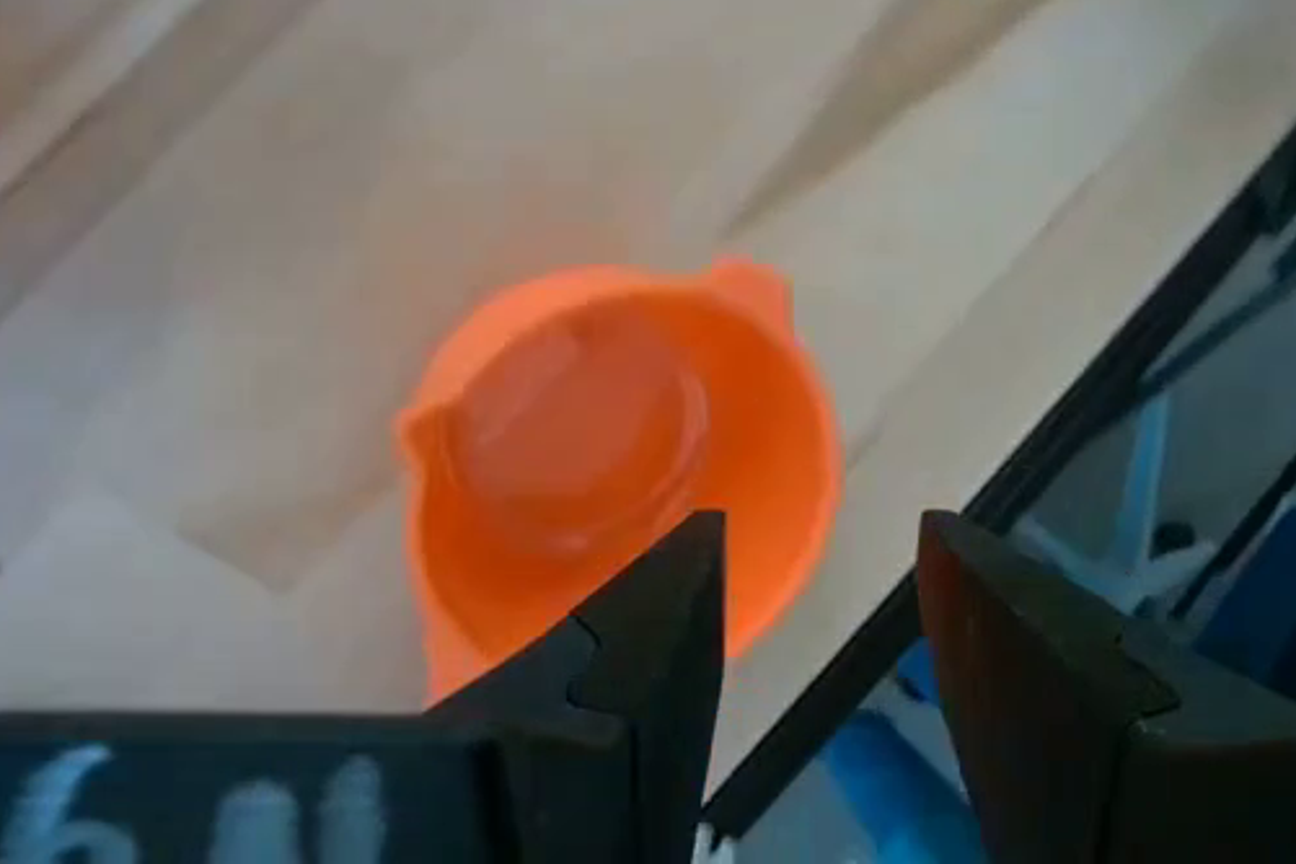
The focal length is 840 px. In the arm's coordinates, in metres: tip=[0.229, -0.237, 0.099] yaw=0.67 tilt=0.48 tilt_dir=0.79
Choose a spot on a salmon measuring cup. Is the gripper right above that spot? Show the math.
Salmon measuring cup: pixel (624, 410)
Going straight down, the gripper lands at: (596, 370)
Offset right in the image ≈ 0.006 m
Offset up in the image ≈ -0.011 m
Image right, in the arm's axes = (cos(yaw), sin(yaw)) = (cos(0.67), sin(0.67)) = (0.784, 0.621)
Image up, in the arm's axes = (-sin(yaw), cos(yaw)) = (-0.621, 0.784)
Move = offset right × image right + offset up × image up = 0.006 × (0.784, 0.621) + (-0.011) × (-0.621, 0.784) = (0.012, -0.005) m
Target = tip + move = (0.229, -0.237) + (0.012, -0.005) = (0.241, -0.242) m
Distance to move = √(0.012² + (-0.005)²) = 0.013 m
Lined up (within 0.02 m)? 0.013 < 0.02, so yes
